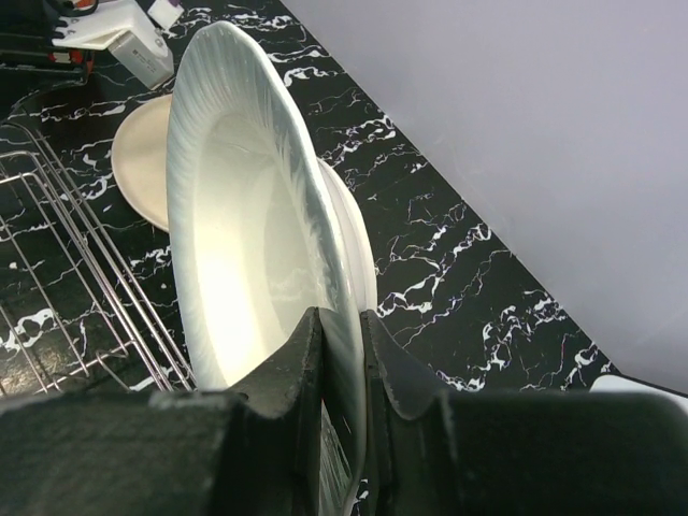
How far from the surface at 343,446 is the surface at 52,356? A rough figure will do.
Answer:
Around 13 inches
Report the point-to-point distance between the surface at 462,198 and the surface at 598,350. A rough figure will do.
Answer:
Around 11 inches
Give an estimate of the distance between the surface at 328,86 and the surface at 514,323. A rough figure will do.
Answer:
Around 17 inches
